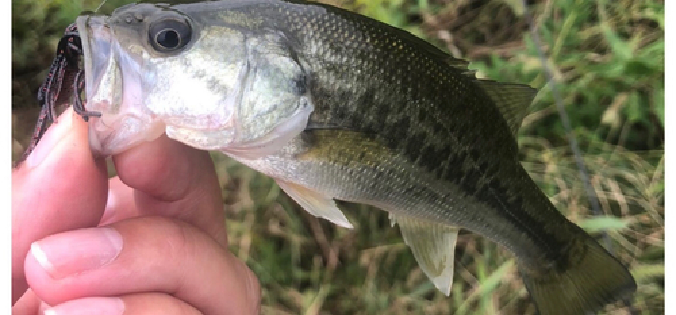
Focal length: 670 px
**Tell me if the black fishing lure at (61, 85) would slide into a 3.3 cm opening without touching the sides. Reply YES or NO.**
YES

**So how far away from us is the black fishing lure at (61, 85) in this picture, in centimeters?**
13.8 cm

